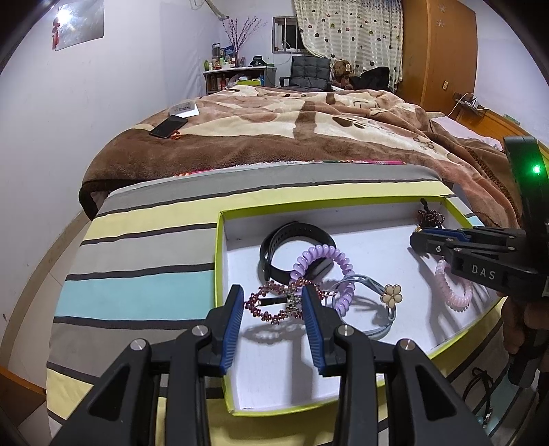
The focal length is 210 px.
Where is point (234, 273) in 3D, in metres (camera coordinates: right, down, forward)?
(-0.030, 0.030, 0.167)

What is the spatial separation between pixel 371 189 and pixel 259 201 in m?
0.151

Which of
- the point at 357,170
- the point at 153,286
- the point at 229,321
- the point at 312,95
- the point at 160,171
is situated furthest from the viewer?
the point at 312,95

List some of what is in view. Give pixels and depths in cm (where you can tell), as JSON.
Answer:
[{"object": "purple spiral tie", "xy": [322, 260]}, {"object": "brown blanket", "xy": [292, 134], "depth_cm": 57.6}, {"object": "dark cord", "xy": [480, 387]}, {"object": "flower", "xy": [393, 295], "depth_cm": 13.1}, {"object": "black wristband", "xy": [292, 240], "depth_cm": 19.0}, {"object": "phone", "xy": [168, 126], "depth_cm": 59.7}]

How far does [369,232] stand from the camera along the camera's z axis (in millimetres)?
199

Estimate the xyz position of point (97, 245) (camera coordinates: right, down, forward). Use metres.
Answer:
(-0.200, 0.011, 0.181)

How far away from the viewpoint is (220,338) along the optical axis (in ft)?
0.242

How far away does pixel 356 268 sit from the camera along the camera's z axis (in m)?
0.169

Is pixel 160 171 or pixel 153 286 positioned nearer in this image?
pixel 153 286

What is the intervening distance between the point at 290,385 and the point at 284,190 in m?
0.203

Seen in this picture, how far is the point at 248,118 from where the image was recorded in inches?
25.78

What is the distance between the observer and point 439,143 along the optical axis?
717 millimetres

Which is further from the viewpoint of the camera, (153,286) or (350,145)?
(350,145)

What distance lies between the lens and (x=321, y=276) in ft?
0.533

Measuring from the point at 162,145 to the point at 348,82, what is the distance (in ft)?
6.874

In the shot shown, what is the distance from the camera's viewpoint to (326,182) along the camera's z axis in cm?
25.9

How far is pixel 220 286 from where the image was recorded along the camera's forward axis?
128mm

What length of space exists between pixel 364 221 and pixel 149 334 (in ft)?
0.719
